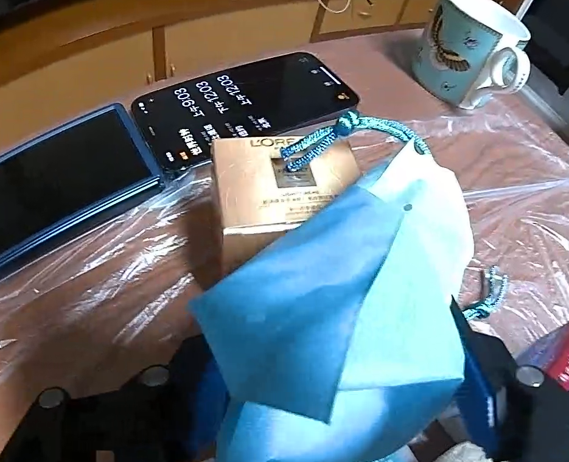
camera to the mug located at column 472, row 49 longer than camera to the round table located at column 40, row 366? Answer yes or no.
Yes
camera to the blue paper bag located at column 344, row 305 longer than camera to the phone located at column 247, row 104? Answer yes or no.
No
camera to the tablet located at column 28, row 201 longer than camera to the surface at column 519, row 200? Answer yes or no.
No
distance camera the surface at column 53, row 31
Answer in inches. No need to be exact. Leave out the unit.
28
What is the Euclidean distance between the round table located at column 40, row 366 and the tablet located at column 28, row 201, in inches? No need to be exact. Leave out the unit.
3
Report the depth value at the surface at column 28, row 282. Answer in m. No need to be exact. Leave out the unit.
0.15
